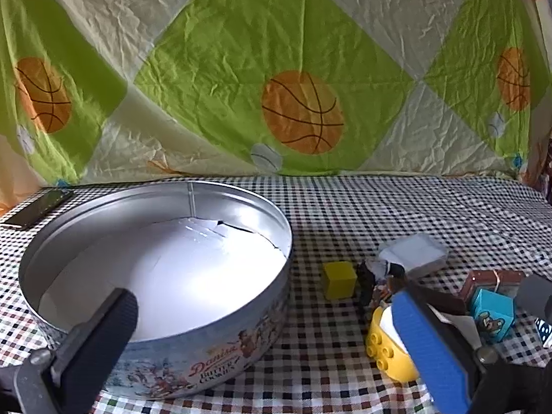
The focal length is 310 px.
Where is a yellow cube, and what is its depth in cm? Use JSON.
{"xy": [339, 279], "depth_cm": 27.4}
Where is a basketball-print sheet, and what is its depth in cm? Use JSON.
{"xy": [252, 51], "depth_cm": 48.2}
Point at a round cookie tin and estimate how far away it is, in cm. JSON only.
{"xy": [217, 355], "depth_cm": 18.0}
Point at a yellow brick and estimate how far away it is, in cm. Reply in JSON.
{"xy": [388, 350], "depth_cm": 18.8}
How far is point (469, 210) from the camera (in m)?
0.46
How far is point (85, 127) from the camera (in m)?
0.51
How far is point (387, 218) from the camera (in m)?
0.44
